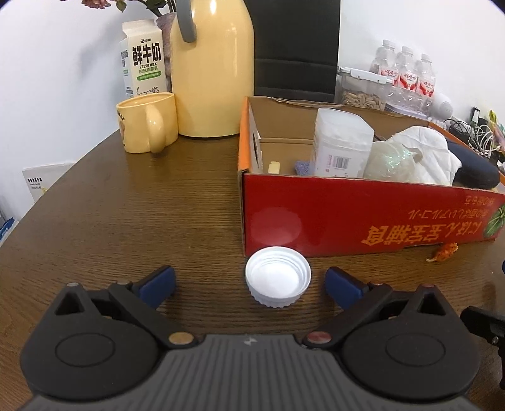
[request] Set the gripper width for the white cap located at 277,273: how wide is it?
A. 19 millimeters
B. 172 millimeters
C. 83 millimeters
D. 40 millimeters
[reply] D
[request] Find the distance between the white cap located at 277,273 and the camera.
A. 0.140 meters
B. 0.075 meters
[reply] A
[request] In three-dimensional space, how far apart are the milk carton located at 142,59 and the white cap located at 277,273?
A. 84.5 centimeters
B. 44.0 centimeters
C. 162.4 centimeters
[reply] B
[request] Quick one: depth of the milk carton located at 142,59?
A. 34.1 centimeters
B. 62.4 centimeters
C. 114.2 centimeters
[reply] A
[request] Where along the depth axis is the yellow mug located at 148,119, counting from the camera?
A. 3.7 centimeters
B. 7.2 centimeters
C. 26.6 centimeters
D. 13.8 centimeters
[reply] C
